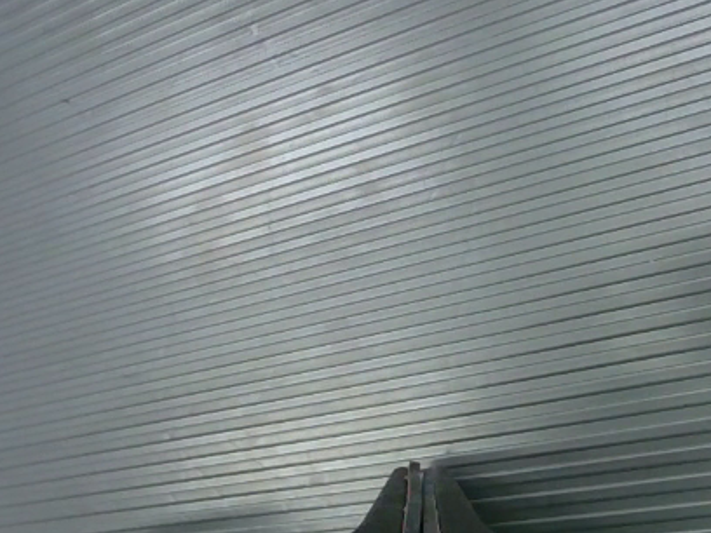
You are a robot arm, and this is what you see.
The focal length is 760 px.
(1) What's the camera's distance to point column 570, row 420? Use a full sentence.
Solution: Looking through the camera, point column 570, row 420 is about 13.9 centimetres away.
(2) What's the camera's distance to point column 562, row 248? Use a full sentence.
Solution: Looking through the camera, point column 562, row 248 is about 14.3 centimetres away.
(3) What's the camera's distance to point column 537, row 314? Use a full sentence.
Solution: Looking through the camera, point column 537, row 314 is about 14.4 centimetres away.
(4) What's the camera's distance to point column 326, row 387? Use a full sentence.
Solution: Looking through the camera, point column 326, row 387 is about 16.5 centimetres away.
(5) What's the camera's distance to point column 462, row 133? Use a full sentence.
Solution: Looking through the camera, point column 462, row 133 is about 15.5 centimetres away.
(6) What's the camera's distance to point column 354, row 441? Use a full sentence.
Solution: Looking through the camera, point column 354, row 441 is about 16.1 centimetres away.
